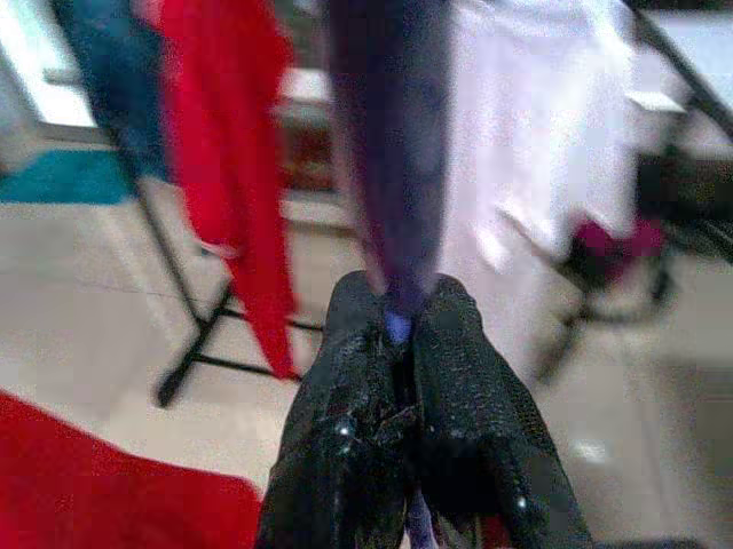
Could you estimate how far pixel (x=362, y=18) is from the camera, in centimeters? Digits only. 6.1
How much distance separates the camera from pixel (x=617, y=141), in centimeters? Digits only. 42.2
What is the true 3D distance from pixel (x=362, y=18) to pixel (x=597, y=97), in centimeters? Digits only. 41.5
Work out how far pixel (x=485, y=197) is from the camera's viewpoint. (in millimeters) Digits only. 553
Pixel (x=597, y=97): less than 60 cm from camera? yes
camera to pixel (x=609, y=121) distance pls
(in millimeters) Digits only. 413
